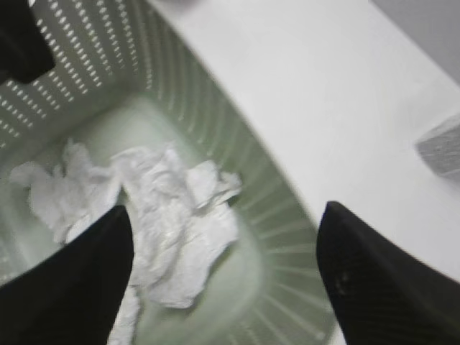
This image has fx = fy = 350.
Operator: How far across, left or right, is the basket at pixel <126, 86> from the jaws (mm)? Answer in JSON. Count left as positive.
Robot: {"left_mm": 93}
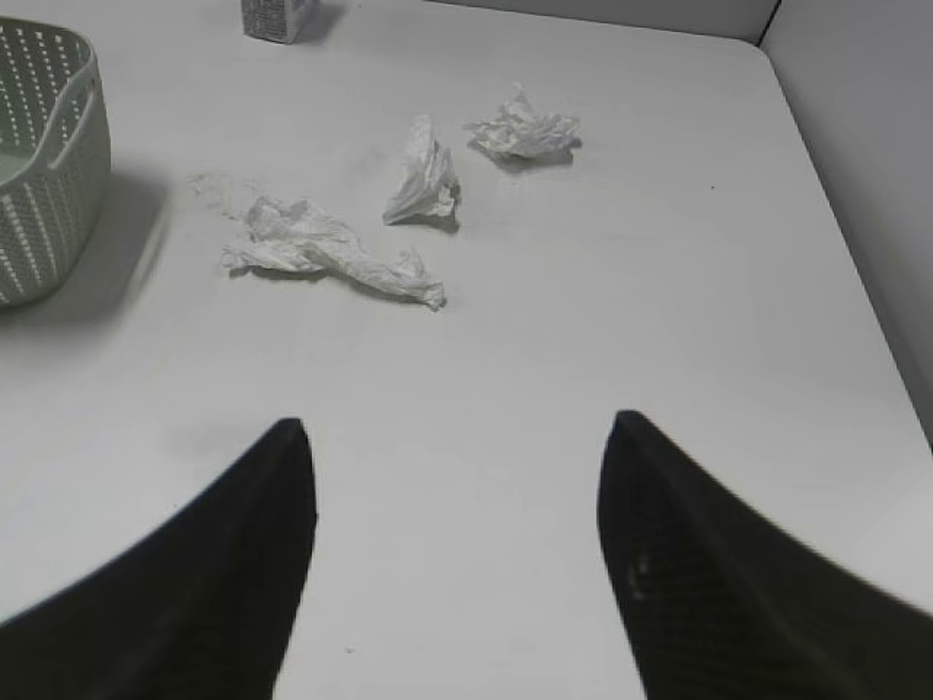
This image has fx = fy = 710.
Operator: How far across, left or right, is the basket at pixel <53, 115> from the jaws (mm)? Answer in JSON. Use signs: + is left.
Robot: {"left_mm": 193}
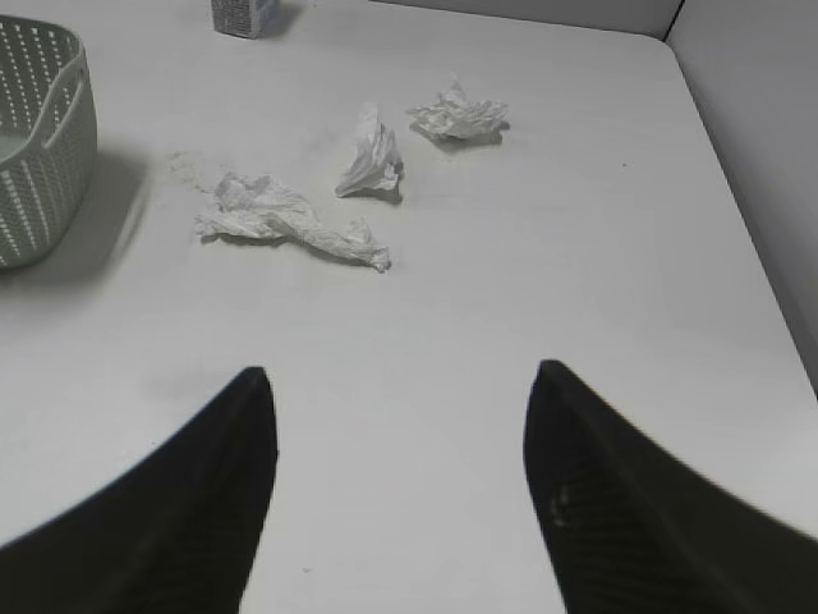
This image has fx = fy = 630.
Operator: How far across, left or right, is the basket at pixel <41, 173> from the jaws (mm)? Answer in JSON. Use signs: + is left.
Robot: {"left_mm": 198}
